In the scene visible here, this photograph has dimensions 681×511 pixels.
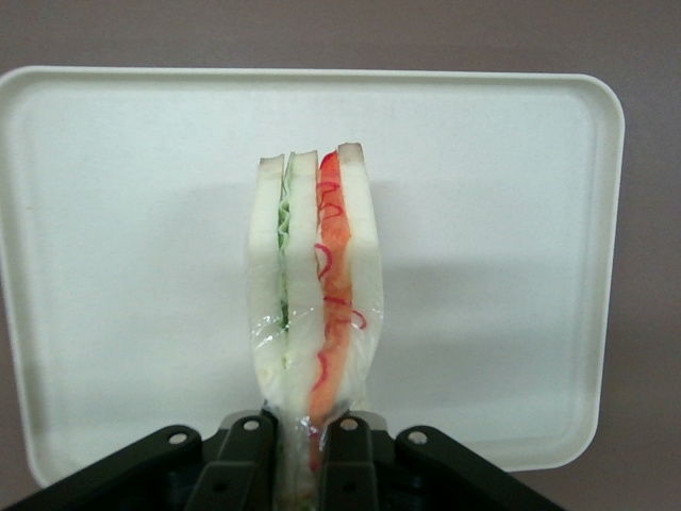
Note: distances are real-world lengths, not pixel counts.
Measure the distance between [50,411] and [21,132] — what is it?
17.3 centimetres

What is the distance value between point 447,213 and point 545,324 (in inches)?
4.20

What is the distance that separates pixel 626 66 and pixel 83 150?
13.46 inches

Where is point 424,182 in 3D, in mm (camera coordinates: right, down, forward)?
(51, -50, 263)

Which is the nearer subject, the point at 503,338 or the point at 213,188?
the point at 213,188

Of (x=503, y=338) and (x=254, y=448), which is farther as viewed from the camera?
(x=503, y=338)

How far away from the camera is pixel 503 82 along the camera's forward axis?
258 mm

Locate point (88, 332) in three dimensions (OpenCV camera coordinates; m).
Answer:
(-0.160, 0.045, 0.258)

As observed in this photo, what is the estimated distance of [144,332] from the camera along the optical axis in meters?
0.262

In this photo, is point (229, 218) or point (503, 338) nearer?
point (229, 218)

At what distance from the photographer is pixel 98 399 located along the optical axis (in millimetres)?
266

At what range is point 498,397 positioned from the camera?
29.2 centimetres

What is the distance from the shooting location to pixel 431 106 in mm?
256

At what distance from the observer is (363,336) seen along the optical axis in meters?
0.135

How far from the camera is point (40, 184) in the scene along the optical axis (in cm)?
24.2

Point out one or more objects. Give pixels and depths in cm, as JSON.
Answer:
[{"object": "sandwich", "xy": [315, 315], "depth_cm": 13.3}, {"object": "tray", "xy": [128, 245], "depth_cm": 25.2}]

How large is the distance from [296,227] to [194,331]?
15.2cm

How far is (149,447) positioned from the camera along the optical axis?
0.348ft
